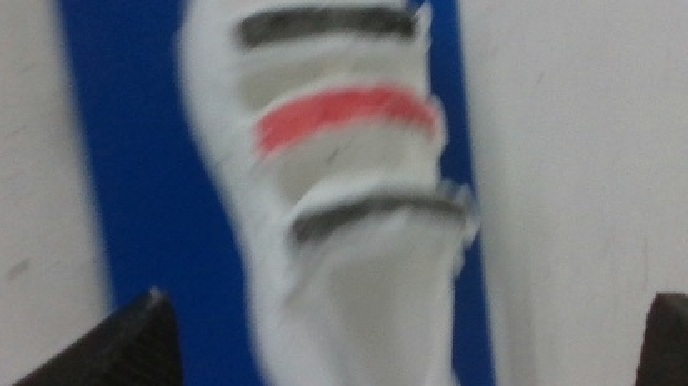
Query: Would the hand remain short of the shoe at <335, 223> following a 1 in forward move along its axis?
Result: Yes.
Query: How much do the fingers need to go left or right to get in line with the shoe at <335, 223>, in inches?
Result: 0.5 left
